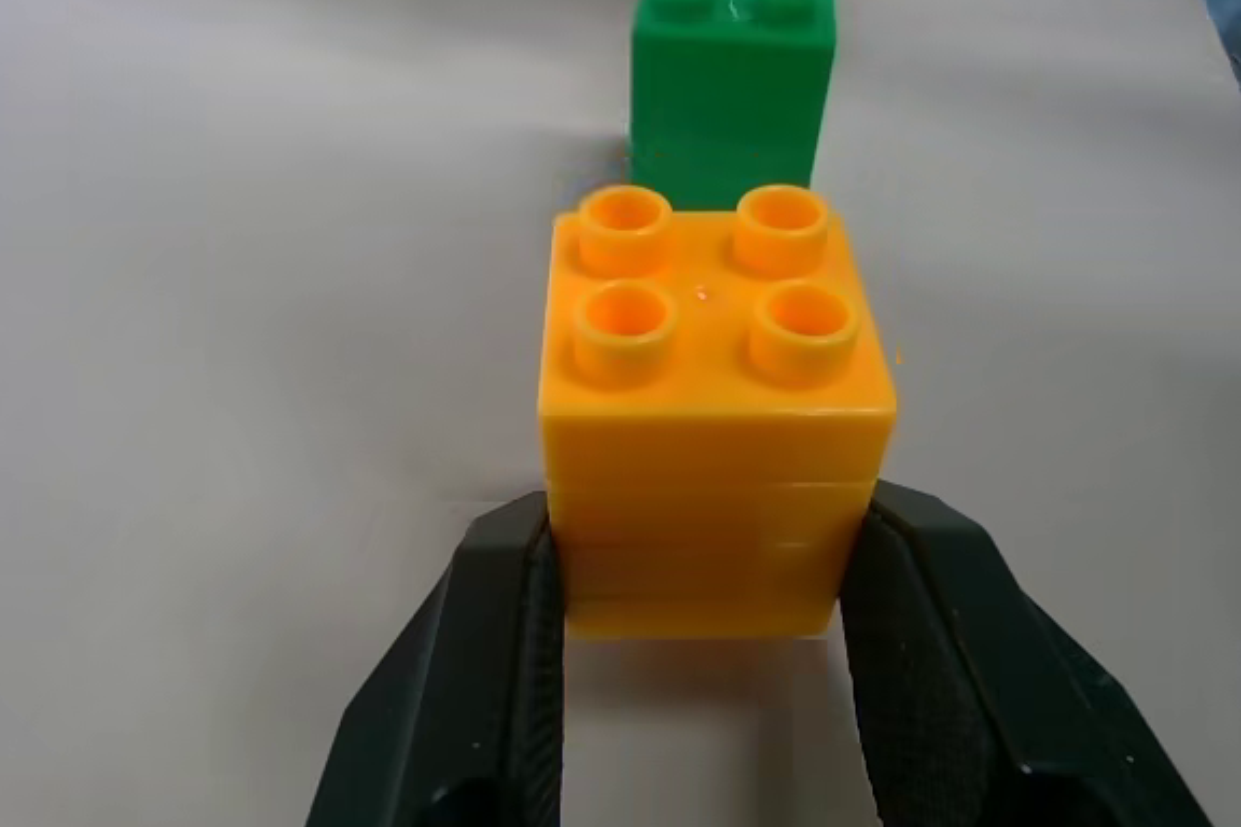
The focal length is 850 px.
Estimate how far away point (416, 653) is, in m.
0.07
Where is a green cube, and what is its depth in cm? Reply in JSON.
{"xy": [733, 41], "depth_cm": 12.7}
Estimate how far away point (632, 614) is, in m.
0.10
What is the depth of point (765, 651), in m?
0.10
